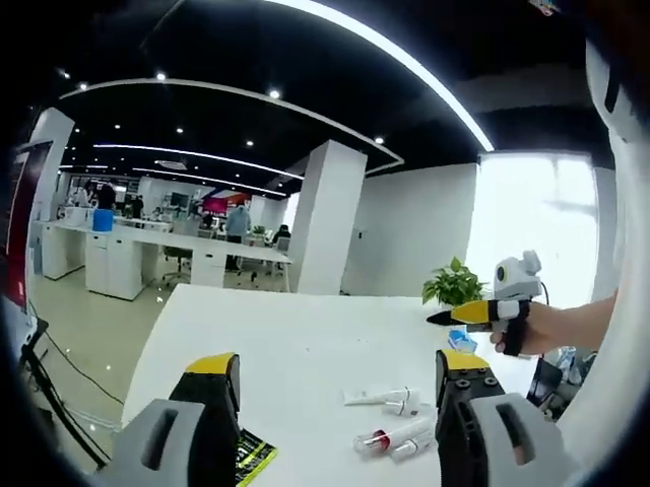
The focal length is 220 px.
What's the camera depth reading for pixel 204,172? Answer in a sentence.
I'd estimate 5.02 m.
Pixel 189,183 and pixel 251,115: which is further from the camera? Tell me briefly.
Pixel 189,183.
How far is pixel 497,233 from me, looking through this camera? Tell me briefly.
About 1.97 m.
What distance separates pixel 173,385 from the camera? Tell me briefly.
Depth: 0.28 m.
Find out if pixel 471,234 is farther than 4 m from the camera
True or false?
false
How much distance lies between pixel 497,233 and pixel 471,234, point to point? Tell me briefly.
Roughly 0.35 m in a straight line.
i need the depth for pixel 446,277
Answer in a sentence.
I'd estimate 1.09 m.
